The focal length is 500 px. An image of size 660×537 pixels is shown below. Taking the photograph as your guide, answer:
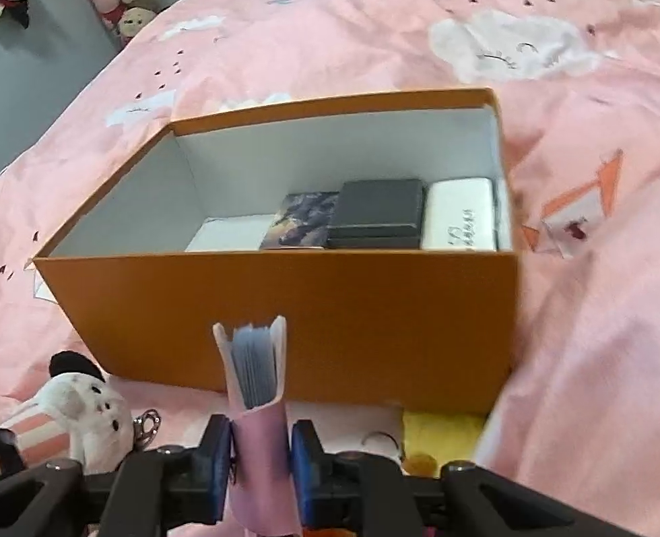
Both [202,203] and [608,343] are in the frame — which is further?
[202,203]

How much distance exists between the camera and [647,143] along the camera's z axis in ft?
1.011

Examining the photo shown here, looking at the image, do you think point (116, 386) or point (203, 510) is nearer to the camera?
point (203, 510)

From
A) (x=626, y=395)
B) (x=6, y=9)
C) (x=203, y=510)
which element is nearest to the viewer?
(x=203, y=510)

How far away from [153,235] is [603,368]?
36.0 cm

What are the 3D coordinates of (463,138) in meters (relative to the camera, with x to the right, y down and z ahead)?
(0.099, -0.097, 0.356)

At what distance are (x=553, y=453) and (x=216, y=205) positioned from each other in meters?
0.361

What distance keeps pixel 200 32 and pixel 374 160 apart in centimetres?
62.3

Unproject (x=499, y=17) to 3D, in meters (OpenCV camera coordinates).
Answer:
(0.195, -0.284, 0.495)

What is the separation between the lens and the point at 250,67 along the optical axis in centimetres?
51.3

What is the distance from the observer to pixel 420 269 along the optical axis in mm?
208

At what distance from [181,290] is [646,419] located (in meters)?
0.225

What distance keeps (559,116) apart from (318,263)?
28.3 cm

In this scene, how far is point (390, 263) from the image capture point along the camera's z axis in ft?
0.692

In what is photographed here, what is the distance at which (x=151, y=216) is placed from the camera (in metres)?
0.410

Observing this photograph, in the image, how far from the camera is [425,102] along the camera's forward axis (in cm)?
34.2

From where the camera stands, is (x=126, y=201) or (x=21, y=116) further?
(x=21, y=116)

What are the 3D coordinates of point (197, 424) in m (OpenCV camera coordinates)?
(-0.084, 0.100, 0.303)

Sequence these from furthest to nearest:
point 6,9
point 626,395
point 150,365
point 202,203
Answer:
point 6,9
point 202,203
point 150,365
point 626,395

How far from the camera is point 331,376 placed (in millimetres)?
269

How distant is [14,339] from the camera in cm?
40.0

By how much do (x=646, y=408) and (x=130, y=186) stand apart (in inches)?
15.04

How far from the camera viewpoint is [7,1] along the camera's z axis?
1.274 m
